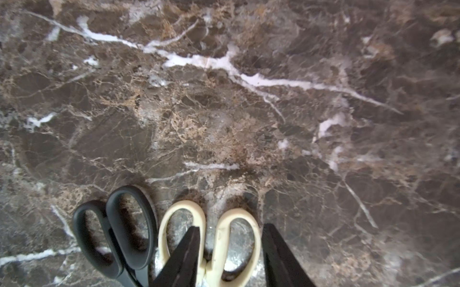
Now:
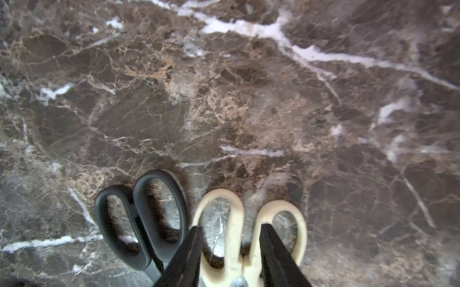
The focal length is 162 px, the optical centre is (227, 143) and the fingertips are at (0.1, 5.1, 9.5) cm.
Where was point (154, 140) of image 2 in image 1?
[126, 159]
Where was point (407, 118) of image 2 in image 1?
[343, 131]
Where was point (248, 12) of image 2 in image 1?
[202, 48]
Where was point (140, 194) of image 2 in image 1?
[113, 207]
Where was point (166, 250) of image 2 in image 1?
[136, 259]
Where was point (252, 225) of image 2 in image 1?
[214, 232]
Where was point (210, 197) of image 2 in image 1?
[175, 208]
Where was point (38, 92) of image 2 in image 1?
[25, 121]
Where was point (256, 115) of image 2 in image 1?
[214, 134]
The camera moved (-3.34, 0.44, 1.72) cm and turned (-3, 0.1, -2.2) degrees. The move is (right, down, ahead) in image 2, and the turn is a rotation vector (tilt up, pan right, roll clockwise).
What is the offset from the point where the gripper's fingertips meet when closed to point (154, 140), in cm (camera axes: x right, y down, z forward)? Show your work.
In image 1: (126, 159)
Lens distortion: small
Corrected for the turn = (126, 159) rotated by (3, -0.1, 2.2) degrees = (126, 147)
Shift in x = 126 - 154 = -28 px
Pixels from centre = 126 - 227 = -101 px
Depth = (focal length * move right - pixels from centre * move ahead) / shift = (162 * (-3.34) - (-101) * 1.72) / (-28) = (-541.08 - (-173.72)) / (-28) = -367.36 / (-28) = 13.1 cm
Right of the camera = (x - centre x) * depth / focal length = (154 - 227) * 13.1 / 162 = -5.9 cm
Down from the camera = (y - centre y) * depth / focal length = (140 - 143) * 13.1 / 162 = -0.2 cm
Offset = (right, down, depth) - fingertips = (-5.9, -0.2, 13.1) - (0.1, 5.1, 9.5) = (-6.0, -5.3, 3.6) cm
Would the fingertips close on that exact spot? no
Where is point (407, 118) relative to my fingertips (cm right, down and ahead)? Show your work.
In image 1: (343, 131)
Lens distortion: small
Corrected for the turn = (343, 131) rotated by (3, -0.1, 2.2) degrees = (344, 127)
Shift in x = 344 - 407 = -63 px
Pixels from centre = 344 - 227 = 117 px
Depth = (focal length * move right - pixels from centre * move ahead) / shift = (162 * (-3.34) - 117 * 1.72) / (-63) = (-541.08 - 201.24) / (-63) = -742.32 / (-63) = 11.8 cm
Right of the camera ≈ 13.2 cm
Down from the camera ≈ -1.7 cm
Offset = (right, down, depth) - fingertips = (13.2, -1.7, 11.8) - (0.1, 5.1, 9.5) = (13.1, -6.8, 2.3) cm
Would the fingertips close on that exact spot? no
